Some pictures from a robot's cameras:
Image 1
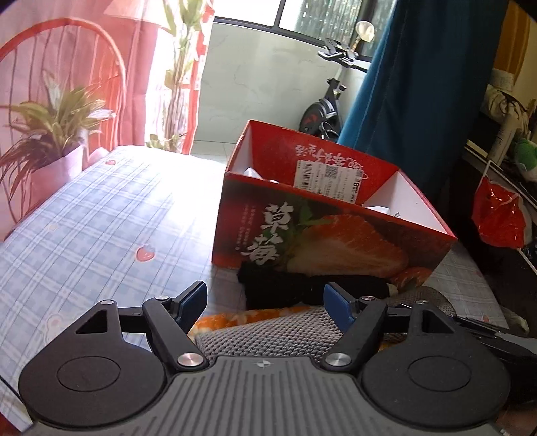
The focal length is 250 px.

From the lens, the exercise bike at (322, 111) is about 157.8 cm away.
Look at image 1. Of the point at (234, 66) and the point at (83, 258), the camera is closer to the point at (83, 258).
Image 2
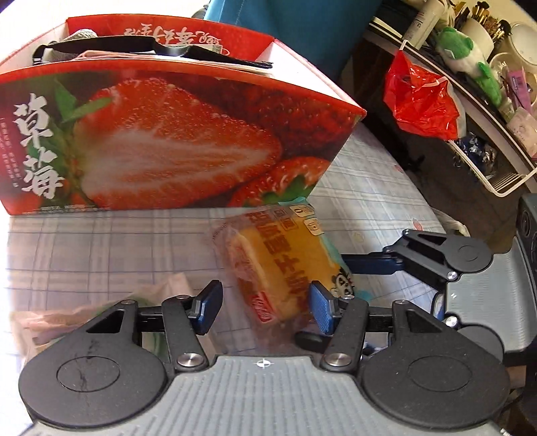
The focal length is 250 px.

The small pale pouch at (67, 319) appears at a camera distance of 12.4 cm.
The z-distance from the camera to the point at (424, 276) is 15.6 cm.
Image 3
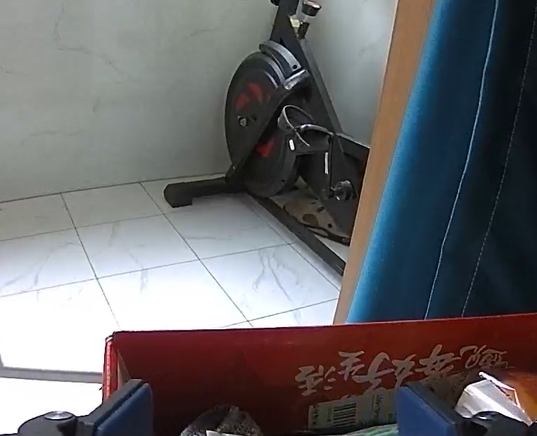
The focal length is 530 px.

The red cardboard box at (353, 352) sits 26.0 cm from the camera.
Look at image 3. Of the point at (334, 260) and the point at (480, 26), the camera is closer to the point at (480, 26).
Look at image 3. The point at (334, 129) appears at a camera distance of 138.4 cm.
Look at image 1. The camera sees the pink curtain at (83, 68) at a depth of 29.1 cm.
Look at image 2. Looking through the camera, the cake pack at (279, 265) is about 17.2 cm away.
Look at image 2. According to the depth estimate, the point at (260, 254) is 17.3 cm from the camera.
